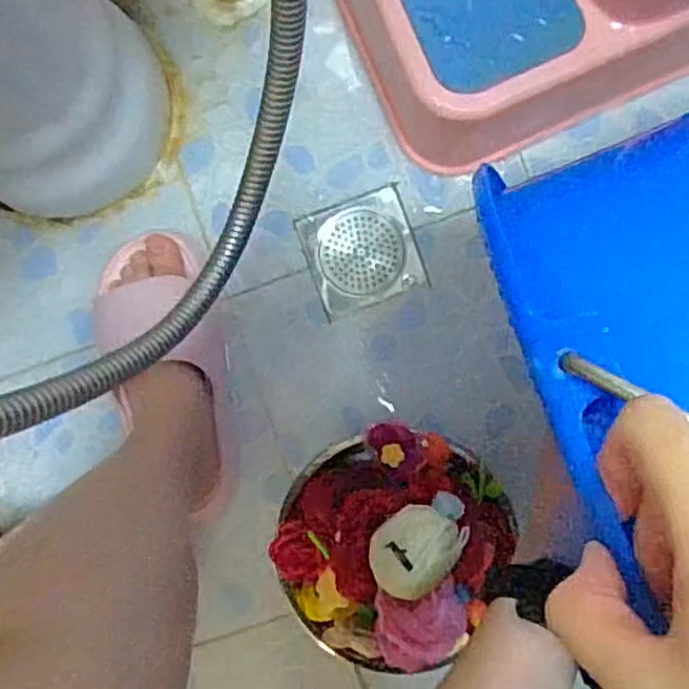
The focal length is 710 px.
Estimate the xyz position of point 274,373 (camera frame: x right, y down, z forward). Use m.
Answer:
(-0.065, 0.027, 0.663)

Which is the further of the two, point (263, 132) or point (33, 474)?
point (33, 474)

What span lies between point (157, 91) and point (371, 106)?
0.198 meters

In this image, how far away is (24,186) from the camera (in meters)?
0.606

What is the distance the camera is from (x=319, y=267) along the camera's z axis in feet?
2.180

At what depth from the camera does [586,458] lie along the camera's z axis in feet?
0.751

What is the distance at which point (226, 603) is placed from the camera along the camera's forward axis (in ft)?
2.155

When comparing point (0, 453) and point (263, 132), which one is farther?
point (0, 453)

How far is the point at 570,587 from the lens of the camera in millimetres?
213

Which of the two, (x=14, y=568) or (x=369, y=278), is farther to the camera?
(x=369, y=278)

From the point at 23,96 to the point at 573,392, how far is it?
44.4 centimetres

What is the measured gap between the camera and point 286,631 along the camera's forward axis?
2.163 ft

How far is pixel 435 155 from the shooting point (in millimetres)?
652

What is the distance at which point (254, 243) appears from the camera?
650 mm

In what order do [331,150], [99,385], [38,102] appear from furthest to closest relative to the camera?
[331,150]
[38,102]
[99,385]

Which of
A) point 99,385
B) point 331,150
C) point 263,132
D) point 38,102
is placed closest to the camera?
point 99,385

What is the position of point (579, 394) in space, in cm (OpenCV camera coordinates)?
(7.7, 1.6, 23.2)

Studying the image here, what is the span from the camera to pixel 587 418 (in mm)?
231

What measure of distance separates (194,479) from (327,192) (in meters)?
0.287

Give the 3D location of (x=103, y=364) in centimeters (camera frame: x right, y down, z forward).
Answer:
(-9.9, 0.8, 29.2)

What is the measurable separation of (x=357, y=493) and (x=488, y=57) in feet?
1.116

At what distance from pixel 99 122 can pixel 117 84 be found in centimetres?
3.3

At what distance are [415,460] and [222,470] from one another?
192mm
